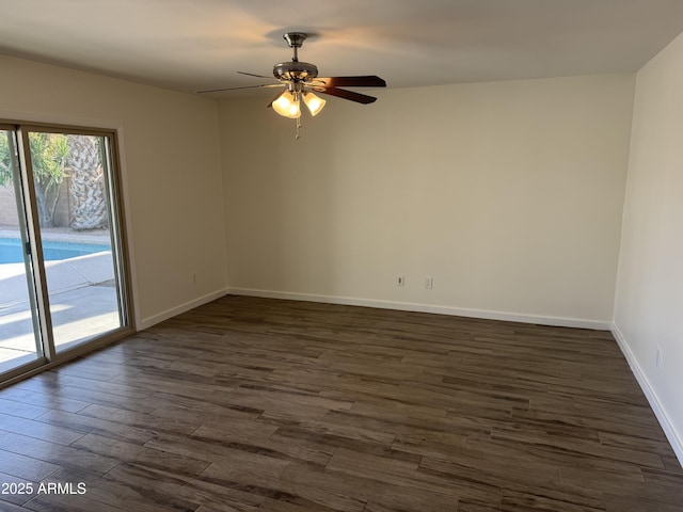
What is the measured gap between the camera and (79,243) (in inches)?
161

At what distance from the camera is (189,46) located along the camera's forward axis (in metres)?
3.08

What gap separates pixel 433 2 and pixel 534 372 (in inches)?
108

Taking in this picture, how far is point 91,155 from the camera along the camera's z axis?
4.09 meters

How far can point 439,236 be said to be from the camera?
490 cm

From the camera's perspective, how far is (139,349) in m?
4.14

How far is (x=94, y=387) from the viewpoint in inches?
134

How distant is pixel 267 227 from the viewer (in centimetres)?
564

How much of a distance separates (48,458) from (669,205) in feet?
13.2

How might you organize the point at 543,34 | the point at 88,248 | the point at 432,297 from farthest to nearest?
1. the point at 432,297
2. the point at 88,248
3. the point at 543,34

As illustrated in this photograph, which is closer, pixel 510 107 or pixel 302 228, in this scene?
pixel 510 107

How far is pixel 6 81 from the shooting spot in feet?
10.8

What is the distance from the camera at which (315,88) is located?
9.52 ft

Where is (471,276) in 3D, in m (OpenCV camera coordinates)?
(1.38, 0.22, 4.86)

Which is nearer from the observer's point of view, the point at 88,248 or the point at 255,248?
the point at 88,248

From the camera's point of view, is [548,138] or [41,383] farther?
[548,138]

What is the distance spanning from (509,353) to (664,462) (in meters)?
1.54

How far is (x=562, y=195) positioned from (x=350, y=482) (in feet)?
11.2

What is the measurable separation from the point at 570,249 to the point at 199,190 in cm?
405

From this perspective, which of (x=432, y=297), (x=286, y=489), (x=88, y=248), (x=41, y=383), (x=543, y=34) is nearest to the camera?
(x=286, y=489)

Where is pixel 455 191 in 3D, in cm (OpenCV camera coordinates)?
(118, -67, 476)

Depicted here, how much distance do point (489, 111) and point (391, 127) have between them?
1.00 m

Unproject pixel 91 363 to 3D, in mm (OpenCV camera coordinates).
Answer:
(-2103, 901, 3846)
